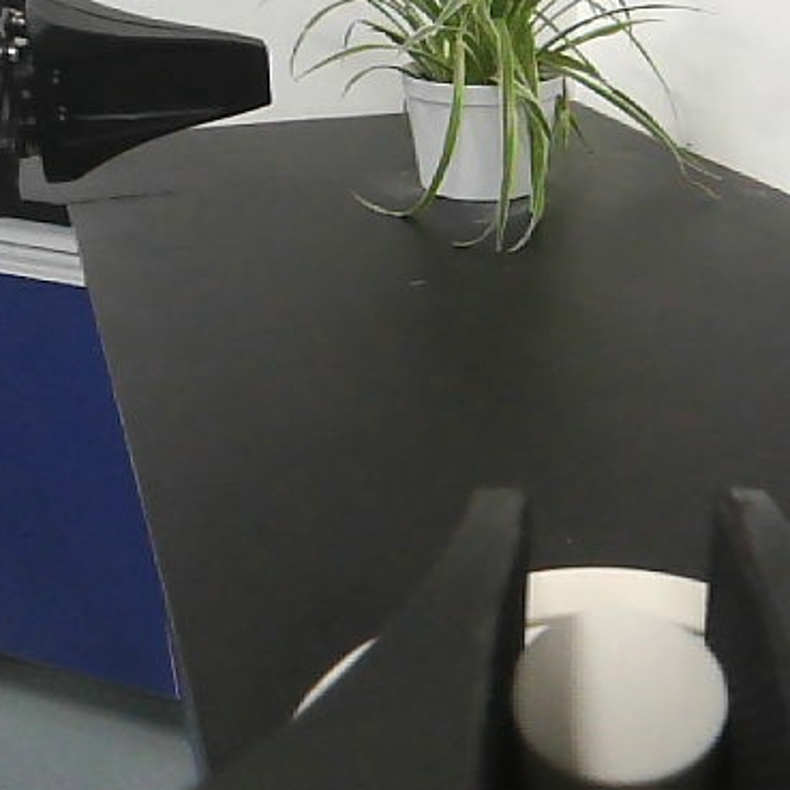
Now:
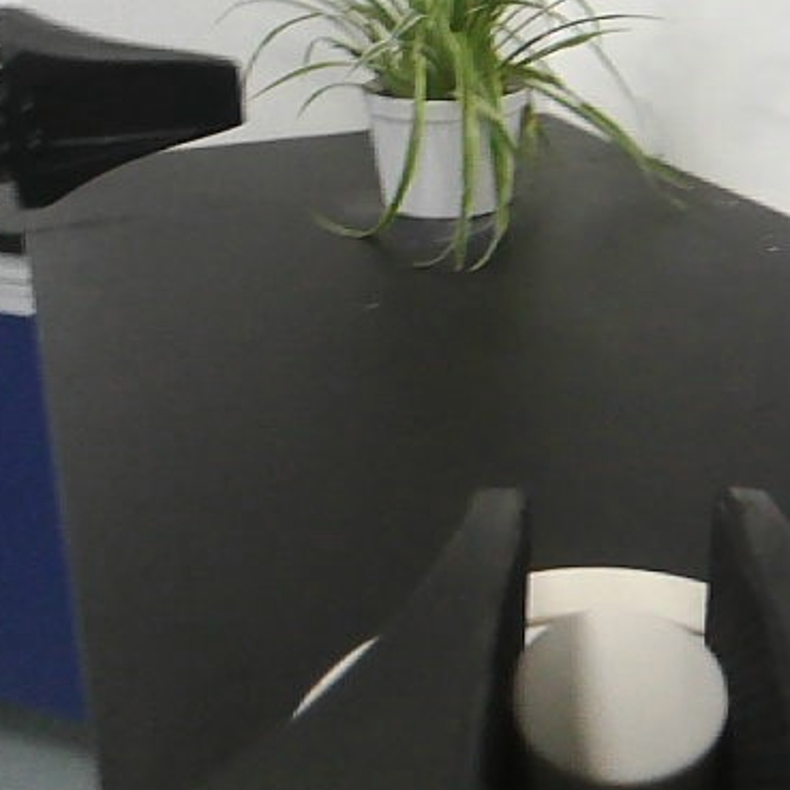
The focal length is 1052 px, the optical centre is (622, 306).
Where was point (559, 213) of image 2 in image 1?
[594, 199]
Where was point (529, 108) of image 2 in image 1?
[564, 95]
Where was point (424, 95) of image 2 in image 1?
[464, 79]
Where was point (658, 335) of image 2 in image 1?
[693, 319]
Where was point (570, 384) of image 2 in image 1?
[608, 364]
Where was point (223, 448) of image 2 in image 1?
[273, 415]
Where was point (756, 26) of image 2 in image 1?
out of view
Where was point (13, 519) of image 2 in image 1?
[49, 486]
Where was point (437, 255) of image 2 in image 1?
[476, 236]
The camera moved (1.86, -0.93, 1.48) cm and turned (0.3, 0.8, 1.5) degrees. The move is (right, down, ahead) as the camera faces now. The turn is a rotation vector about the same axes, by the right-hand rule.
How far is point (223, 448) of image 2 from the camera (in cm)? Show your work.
Match in image 1: (273, 415)
Lens distortion: small
Without the rotation = (273, 415) rotated by (-0.3, -0.8, -1.5) degrees = (259, 430)
Disparity in x = 259 − 223 = 36 px
Pixels from centre = 259 − 622 = -363 px
Depth = (focal length × move right − pixels from centre × move ahead) / disparity = (1052 × 1.86 − (-363) × 1.48) / 36 = (1956.72 − (-537.24)) / 36 = 2493.96 / 36 = 69.3 cm
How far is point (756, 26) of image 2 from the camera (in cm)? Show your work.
Match in image 1: out of view, so can't triangulate
Estimated depth ≈ 116.9 cm
